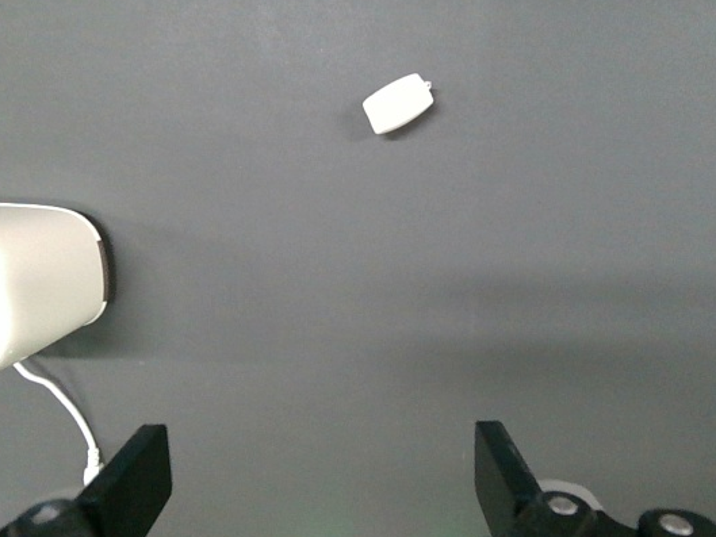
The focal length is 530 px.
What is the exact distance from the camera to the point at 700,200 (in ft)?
1.666

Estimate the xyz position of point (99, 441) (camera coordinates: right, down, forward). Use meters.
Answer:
(-0.322, 0.216, 0.653)

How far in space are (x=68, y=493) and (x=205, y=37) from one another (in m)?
0.589

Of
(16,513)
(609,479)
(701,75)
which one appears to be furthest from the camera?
(16,513)

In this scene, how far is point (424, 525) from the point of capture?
0.636 meters

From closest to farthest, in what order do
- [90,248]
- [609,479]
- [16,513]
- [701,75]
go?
[701,75] < [90,248] < [609,479] < [16,513]

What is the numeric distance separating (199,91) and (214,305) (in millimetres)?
230

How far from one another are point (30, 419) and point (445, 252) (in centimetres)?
55.5

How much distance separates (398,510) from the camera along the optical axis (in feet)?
2.081

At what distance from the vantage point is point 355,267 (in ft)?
1.841

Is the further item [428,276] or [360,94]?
[428,276]

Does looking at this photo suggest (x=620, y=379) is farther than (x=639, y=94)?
Yes

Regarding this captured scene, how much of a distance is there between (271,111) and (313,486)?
0.438 m

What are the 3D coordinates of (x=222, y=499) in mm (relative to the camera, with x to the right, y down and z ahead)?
(-169, 289, 657)

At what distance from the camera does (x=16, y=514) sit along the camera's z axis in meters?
0.697

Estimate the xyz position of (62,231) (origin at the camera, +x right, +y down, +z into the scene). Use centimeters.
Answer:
(-29.8, -3.7, 52.5)

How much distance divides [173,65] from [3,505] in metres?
0.617

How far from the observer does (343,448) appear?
62.0 centimetres

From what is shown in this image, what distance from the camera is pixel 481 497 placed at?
0.142 m

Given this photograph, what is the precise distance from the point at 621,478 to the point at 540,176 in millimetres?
357

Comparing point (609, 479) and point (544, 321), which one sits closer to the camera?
point (544, 321)

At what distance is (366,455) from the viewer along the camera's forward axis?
619 millimetres

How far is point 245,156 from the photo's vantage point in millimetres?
542
